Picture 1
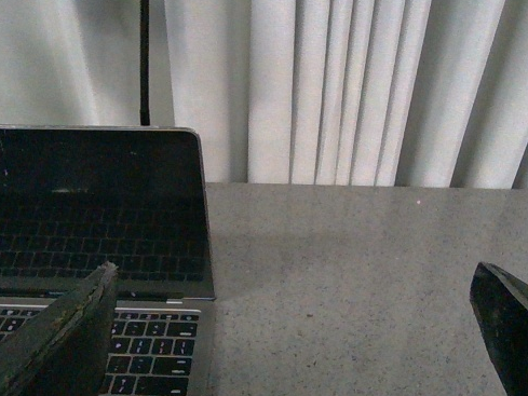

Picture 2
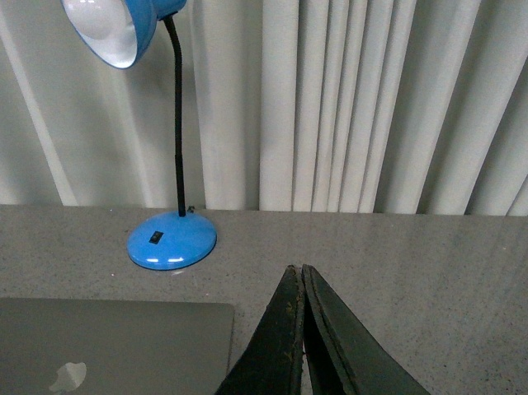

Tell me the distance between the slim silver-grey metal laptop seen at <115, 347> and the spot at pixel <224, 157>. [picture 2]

approximately 32.7 cm

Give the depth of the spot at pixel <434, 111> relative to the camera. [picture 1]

approximately 58.5 cm

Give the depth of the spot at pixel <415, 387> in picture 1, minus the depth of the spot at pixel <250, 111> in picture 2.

-18.6 cm

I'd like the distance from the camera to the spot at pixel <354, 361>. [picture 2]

approximately 6.3 cm

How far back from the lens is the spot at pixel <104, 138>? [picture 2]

approximately 60.0 cm

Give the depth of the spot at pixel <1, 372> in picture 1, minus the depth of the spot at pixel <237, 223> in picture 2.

-52.1 cm

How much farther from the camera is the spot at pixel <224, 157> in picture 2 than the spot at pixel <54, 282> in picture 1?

16.9 cm

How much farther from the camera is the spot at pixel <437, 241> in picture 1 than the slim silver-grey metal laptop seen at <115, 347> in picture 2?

17.0 cm

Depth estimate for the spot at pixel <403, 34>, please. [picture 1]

approximately 50.1 cm

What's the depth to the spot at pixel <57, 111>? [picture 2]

approximately 53.7 cm

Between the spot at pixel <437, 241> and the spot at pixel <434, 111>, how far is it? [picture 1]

approximately 18.1 cm

